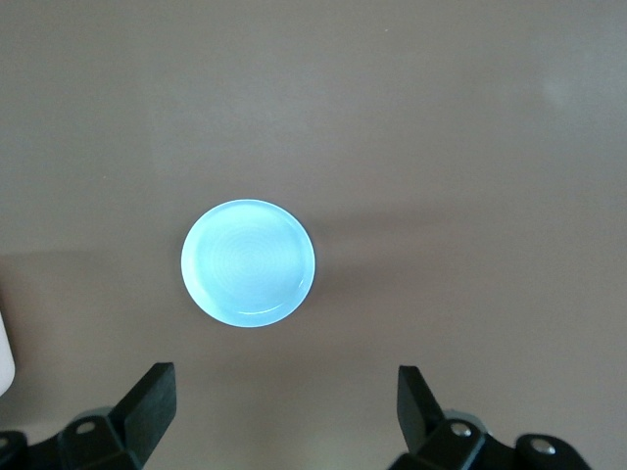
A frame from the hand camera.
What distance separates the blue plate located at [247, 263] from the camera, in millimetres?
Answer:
Around 545 mm.
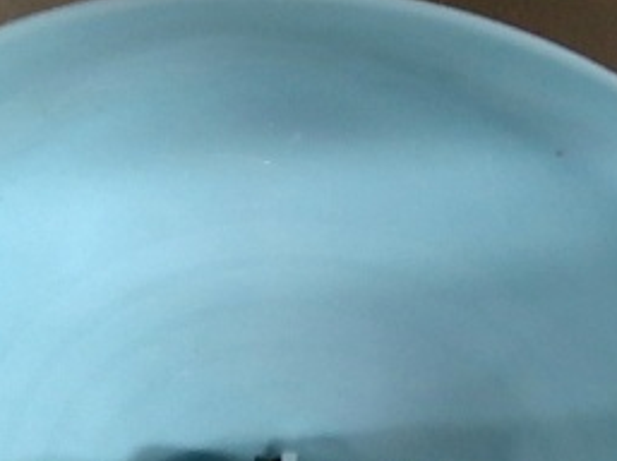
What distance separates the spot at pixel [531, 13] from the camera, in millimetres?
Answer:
Around 126 mm.
